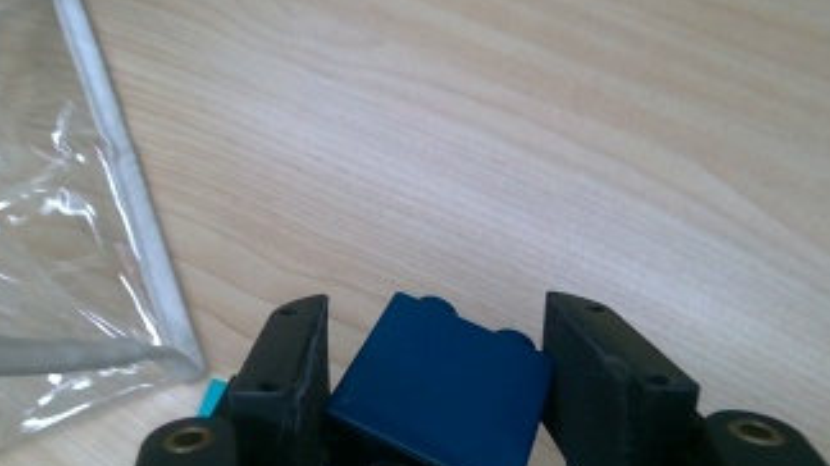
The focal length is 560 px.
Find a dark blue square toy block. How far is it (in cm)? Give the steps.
Position in the image: (434, 413)
Opposite edges: (342, 379), (525, 464)
Span in the image = sqrt((525 - 342)**2 + (464 - 379)**2) = 202 px
Actual span ~ 3.2 cm
Distance = focal length * actual span / span in the image = 560 * 3.2 / 202 = 8.9 cm
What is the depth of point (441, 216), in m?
0.198
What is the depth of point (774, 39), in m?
0.201
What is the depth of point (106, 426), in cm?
19.3
